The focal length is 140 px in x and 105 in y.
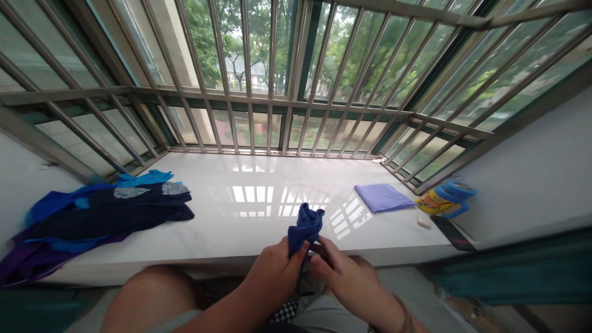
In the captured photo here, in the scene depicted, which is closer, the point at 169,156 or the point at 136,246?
the point at 136,246

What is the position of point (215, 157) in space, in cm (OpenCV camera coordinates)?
(-49.5, -3.8, 93.4)

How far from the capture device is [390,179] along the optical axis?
3.097 feet

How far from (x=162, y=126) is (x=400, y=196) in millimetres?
1385

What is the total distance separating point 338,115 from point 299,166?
0.53 meters

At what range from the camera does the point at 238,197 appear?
142.4 cm

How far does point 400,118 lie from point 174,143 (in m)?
1.48

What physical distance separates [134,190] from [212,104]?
61.0 cm

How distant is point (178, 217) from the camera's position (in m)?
0.52

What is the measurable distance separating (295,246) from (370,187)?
64.4cm

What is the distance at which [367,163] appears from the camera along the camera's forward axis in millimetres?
1057

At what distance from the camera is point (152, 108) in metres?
0.74

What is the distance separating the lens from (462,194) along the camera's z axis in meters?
0.56

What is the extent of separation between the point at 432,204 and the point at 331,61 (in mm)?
978

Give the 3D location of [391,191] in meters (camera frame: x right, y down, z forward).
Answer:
(0.508, 0.202, 0.734)

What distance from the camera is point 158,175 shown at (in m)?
0.67

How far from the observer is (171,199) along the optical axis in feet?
1.81

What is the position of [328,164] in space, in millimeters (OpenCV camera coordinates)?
(277, 22, 1096)

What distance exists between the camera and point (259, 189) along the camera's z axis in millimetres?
1352
